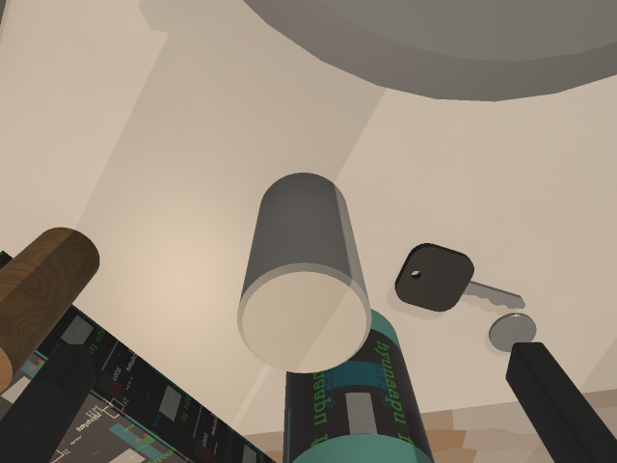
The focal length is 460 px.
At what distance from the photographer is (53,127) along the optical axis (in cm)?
16.2

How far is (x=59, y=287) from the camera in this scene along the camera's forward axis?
155 millimetres

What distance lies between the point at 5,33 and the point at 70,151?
0.041 metres

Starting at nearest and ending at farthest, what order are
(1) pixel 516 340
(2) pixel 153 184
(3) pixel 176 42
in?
1. (3) pixel 176 42
2. (2) pixel 153 184
3. (1) pixel 516 340

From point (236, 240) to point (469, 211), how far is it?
0.299 feet

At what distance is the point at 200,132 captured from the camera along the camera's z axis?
16.3cm

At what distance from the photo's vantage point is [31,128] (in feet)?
0.531

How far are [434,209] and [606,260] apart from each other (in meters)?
0.077

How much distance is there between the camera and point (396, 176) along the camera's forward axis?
17.1 cm

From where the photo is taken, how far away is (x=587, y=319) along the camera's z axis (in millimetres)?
201

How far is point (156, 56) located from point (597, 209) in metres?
0.171

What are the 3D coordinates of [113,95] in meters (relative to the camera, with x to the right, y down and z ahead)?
(-0.067, -0.046, 0.157)

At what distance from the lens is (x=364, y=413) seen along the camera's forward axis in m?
0.142

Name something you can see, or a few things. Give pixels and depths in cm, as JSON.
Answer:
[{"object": "coin", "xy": [512, 331], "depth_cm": 20.1}, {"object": "cylinder", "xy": [304, 279], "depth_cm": 10.9}, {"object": "key", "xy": [444, 281], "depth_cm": 18.7}, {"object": "bottle", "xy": [357, 408], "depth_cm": 14.4}]

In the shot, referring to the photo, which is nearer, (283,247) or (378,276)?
(283,247)

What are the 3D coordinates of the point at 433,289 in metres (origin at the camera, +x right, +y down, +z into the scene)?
(0.051, 0.024, 0.189)

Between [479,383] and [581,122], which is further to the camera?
[479,383]

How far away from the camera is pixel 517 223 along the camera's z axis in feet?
0.592
